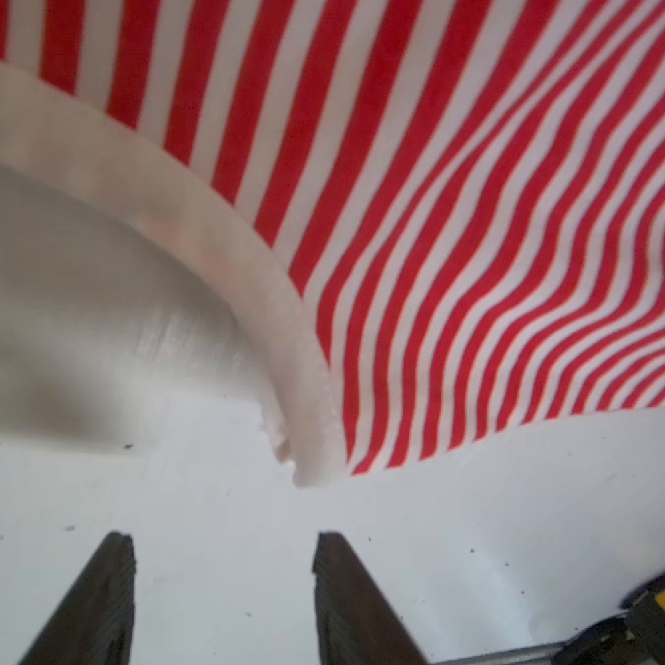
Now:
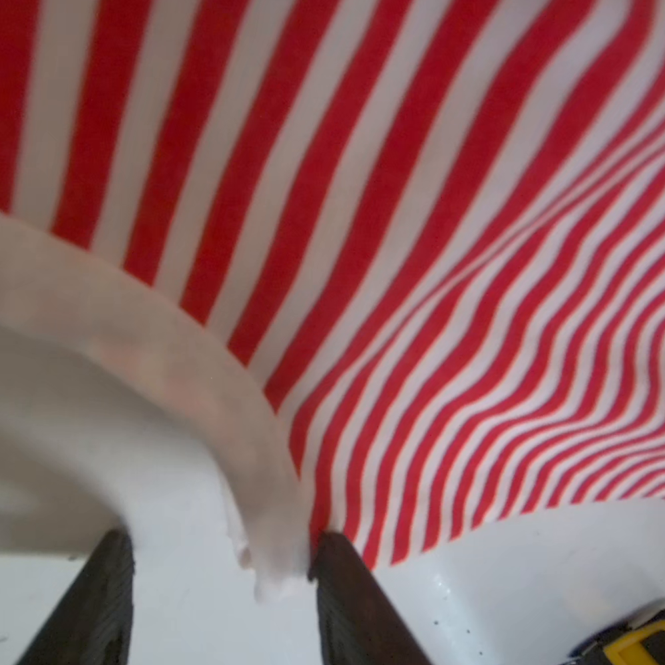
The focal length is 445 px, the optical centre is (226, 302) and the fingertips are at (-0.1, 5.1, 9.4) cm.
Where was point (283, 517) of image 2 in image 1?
[316, 406]
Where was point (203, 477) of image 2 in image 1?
[239, 367]
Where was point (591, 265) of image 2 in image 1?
[591, 148]
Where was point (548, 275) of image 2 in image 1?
[549, 159]
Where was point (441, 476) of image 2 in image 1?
[463, 375]
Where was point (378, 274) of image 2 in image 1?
[380, 153]
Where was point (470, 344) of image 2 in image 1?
[476, 231]
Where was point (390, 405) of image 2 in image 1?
[407, 294]
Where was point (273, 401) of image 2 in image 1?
[298, 285]
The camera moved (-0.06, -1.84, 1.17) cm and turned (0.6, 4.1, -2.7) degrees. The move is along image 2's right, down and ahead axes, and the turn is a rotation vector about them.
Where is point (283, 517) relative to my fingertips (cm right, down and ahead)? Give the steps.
Same point in image 1: (316, 406)
Lens distortion: small
Without the rotation = (316, 406) rotated by (-0.6, -4.1, 2.7) degrees = (278, 413)
Parallax in y = 413 − 517 = -104 px
Pixels from centre = 413 − 302 = 111 px
Depth = (focal length × move down − pixels from centre × move ahead) ÷ parallax = (445 × (-1.84) − 111 × 1.17) ÷ (-104) = (-818.8 − 129.87) ÷ (-104) = -948.67 ÷ (-104) = 9.1 cm
Right of the camera ≈ 1.2 cm
Down from the camera ≈ 4.1 cm
From the fingertips = (right, down, depth) − fingertips = (1.2, 4.1, 9.1) − (-0.1, 5.1, 9.4) = (1.3, -1.0, -0.3) cm
Would the fingertips close on that exact spot? maybe
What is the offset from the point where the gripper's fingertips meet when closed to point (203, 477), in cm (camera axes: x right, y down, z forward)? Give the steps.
Same point in image 1: (239, 367)
Lens distortion: small
Without the rotation = (239, 367) rotated by (-0.6, -4.1, 2.7) degrees = (204, 372)
Parallax in y = 372 − 477 = -105 px
Pixels from centre = 372 − 302 = 70 px
Depth = (focal length × move down − pixels from centre × move ahead) ÷ parallax = (445 × (-1.84) − 70 × 1.17) ÷ (-105) = (-818.8 − 81.9) ÷ (-105) = -900.7 ÷ (-105) = 8.6 cm
Right of the camera ≈ -0.4 cm
Down from the camera ≈ 3.2 cm
From the fingertips = (right, down, depth) − fingertips = (-0.4, 3.2, 8.6) − (-0.1, 5.1, 9.4) = (-0.3, -1.9, -0.8) cm
Would the fingertips close on that exact spot? no
